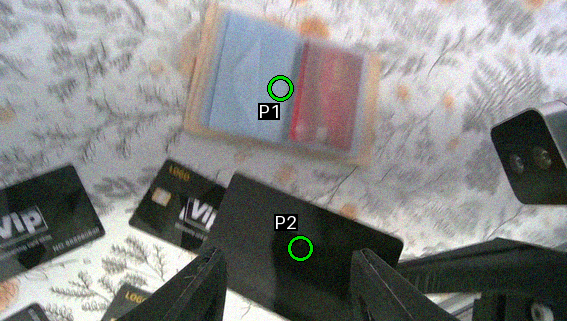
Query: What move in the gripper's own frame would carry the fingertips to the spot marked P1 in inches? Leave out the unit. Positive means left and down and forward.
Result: 0.3, -1.0, 6.5
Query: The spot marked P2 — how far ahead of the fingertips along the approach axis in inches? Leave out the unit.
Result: 1.0
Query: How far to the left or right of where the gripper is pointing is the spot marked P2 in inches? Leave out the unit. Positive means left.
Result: -0.2
